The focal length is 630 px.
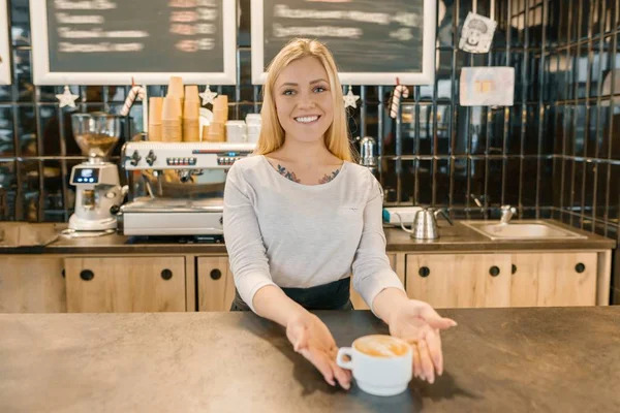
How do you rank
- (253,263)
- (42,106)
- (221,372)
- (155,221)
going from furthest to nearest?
(42,106)
(155,221)
(253,263)
(221,372)

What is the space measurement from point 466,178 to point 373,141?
0.59m

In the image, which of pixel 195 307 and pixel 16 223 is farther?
pixel 16 223

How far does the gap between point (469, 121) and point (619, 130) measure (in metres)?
0.81

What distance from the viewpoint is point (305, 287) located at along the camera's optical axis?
1536mm

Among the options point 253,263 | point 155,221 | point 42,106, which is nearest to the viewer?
point 253,263

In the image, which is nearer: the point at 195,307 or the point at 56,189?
the point at 195,307

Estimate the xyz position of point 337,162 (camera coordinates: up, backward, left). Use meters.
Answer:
(0.12, -1.66, -0.07)

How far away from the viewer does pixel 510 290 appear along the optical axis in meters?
2.70

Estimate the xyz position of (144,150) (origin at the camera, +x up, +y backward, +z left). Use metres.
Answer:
(0.24, -2.64, 0.70)

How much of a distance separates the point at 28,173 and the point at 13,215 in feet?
0.73

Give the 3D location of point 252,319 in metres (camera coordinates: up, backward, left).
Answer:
(-0.24, -1.31, 0.12)

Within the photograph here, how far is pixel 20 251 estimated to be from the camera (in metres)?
2.56

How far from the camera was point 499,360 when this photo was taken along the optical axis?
107cm

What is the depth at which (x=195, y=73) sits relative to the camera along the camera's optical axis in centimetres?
308

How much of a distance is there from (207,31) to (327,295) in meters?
1.93

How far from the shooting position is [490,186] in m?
3.31

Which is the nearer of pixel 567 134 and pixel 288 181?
pixel 288 181

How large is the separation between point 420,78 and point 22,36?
1977 millimetres

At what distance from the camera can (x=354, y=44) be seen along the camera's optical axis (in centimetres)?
313

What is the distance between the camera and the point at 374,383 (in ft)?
3.02

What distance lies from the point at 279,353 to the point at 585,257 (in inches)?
79.0

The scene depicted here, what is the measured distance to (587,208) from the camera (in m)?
2.90
